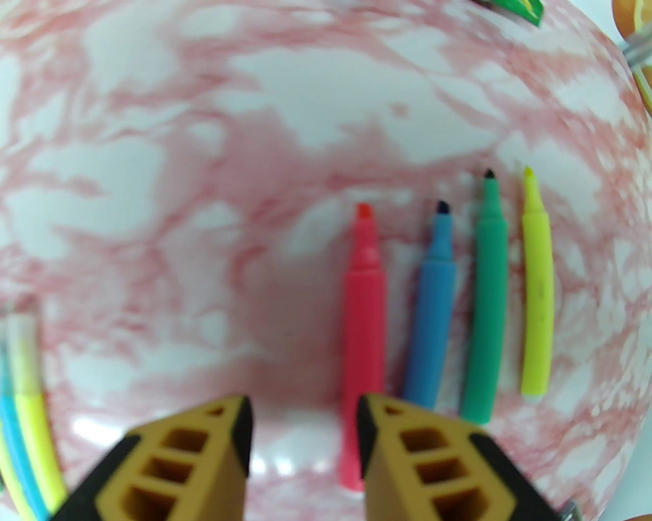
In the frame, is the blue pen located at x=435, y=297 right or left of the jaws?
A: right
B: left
A
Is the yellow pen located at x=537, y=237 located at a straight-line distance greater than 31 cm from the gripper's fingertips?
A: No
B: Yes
A
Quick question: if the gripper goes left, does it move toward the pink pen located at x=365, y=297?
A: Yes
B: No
B
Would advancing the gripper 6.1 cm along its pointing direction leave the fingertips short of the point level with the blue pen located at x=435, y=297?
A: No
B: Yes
A
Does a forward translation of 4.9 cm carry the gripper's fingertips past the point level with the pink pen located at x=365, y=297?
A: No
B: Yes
B
